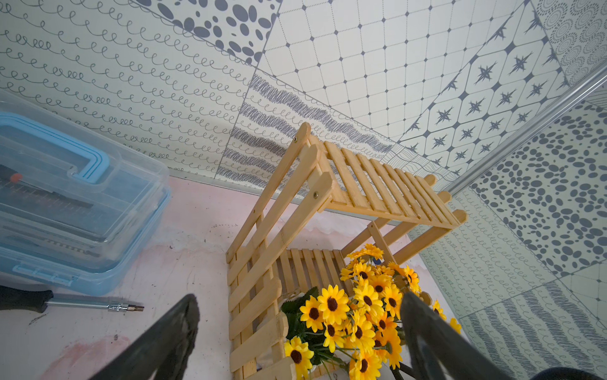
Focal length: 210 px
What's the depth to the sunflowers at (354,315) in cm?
23.7
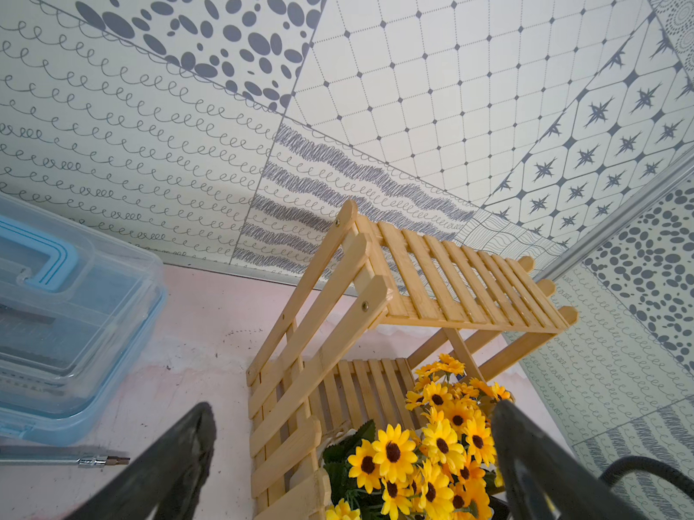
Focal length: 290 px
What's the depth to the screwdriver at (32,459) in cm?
26.3
